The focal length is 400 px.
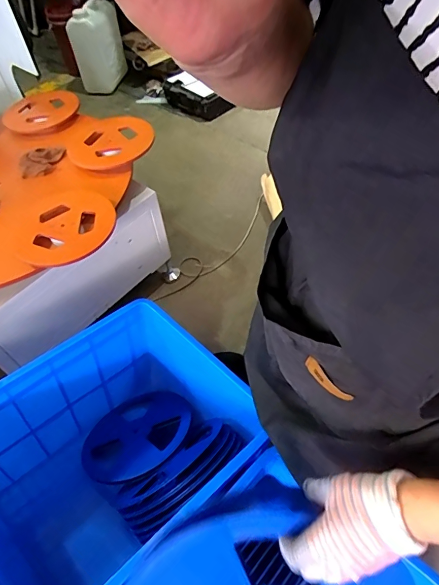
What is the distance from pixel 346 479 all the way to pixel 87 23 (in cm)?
268.6

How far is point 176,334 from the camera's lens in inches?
41.15

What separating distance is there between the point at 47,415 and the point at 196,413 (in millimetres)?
398

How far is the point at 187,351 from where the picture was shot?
1053 mm

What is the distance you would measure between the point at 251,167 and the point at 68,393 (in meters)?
1.506

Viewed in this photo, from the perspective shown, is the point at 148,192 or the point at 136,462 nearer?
the point at 136,462

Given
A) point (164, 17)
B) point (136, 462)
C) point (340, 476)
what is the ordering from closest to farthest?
point (164, 17) < point (340, 476) < point (136, 462)

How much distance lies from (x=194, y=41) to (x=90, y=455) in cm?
112.2

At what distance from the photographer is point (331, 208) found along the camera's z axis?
0.242m

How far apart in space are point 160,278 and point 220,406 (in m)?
0.685

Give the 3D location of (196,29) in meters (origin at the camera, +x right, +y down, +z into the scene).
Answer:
(-0.009, -0.099, 0.155)

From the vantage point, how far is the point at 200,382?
42.22 inches

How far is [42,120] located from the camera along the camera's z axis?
1414mm

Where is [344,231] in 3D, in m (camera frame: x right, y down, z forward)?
(0.073, -0.035, 0.240)

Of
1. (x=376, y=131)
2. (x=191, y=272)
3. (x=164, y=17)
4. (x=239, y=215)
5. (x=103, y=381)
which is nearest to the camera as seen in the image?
(x=164, y=17)

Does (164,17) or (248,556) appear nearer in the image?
(164,17)

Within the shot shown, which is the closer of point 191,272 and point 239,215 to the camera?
point 191,272

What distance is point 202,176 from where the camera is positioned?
199.9cm

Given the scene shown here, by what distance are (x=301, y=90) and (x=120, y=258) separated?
110.3 cm

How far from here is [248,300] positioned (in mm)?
1469

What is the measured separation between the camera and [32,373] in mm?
880

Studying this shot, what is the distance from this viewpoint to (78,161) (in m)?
1.231

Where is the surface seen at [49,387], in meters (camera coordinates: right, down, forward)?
(-0.422, 0.237, 0.949)
